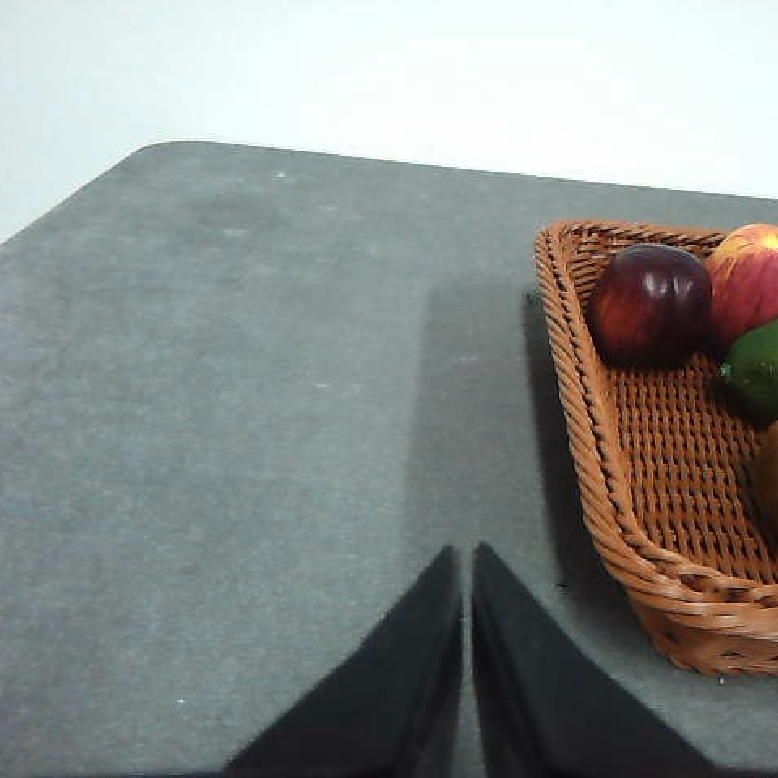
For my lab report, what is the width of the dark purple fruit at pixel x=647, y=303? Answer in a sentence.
To fit around the dark purple fruit at pixel x=647, y=303, the fingers should spread 6.0 centimeters.
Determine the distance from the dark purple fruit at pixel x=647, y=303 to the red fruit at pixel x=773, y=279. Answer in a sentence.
The distance separating the dark purple fruit at pixel x=647, y=303 and the red fruit at pixel x=773, y=279 is roughly 6.3 centimeters.
